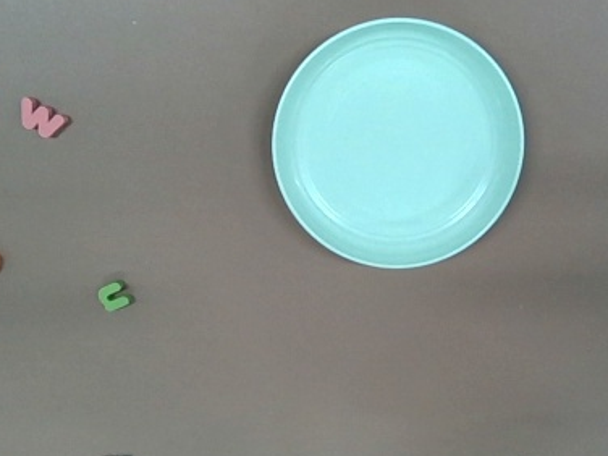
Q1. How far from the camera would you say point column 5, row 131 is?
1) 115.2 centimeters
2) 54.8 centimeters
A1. 2

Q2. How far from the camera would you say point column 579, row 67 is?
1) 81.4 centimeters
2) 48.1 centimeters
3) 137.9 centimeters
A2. 2

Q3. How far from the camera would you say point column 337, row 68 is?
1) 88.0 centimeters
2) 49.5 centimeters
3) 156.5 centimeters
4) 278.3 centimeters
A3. 2

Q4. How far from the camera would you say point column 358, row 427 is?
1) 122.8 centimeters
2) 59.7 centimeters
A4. 2

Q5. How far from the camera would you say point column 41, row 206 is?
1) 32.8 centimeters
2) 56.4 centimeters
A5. 2

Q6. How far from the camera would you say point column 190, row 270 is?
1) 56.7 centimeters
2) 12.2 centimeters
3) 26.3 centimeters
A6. 1

